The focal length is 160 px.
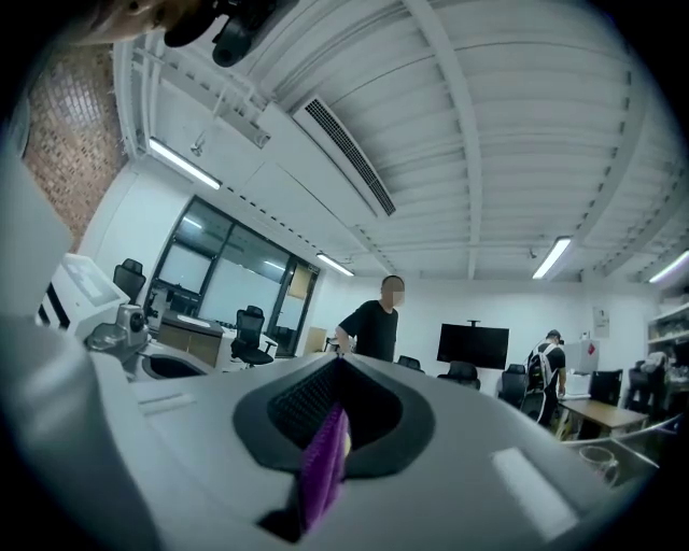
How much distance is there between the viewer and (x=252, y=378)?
0.188 feet

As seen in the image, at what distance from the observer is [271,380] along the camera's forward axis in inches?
2.31

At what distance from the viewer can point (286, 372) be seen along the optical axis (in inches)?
2.67
